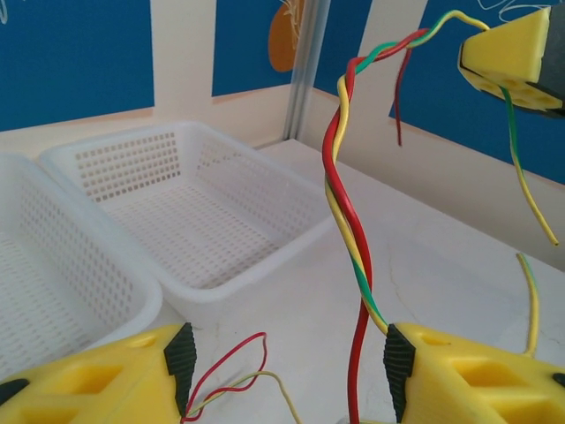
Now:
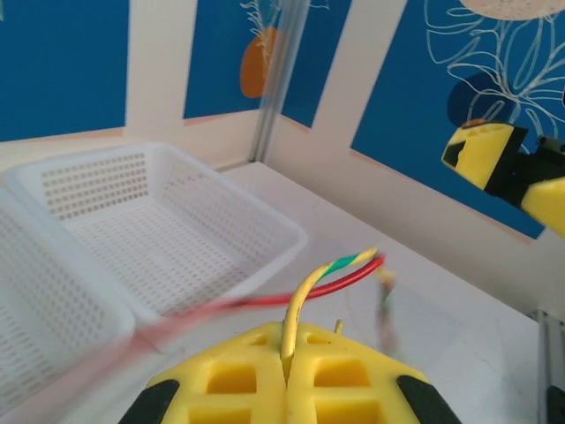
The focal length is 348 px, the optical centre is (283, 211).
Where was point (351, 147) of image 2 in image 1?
[390, 115]
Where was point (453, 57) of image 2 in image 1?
[503, 2]
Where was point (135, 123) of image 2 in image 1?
[164, 102]
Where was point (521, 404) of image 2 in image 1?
out of view
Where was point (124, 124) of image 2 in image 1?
[153, 105]
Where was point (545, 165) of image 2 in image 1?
out of view
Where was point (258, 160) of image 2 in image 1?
[292, 137]
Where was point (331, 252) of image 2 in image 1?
[372, 226]
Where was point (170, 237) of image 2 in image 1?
[204, 215]
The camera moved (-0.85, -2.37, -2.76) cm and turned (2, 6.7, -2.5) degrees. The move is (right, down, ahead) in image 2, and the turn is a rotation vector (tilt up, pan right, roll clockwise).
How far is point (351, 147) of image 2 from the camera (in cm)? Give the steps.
Same point in image 1: (390, 115)
Lens distortion: small
Corrected for the turn = (390, 115) rotated by (-2, -6.7, 2.5) degrees = (350, 134)
Disparity in y = 134 - 147 = -13 px
Pixels from centre = 134 - 211 = -77 px
Depth = (focal length × move down - pixels from centre × move ahead) / disparity = (348 × (-2.37) - (-77) × (-2.76)) / (-13) = (-824.76 - 212.52) / (-13) = -1037.28 / (-13) = 79.8 cm
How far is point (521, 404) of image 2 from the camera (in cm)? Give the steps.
Same point in image 1: out of view, so can't triangulate
Depth ≈ 47.7 cm
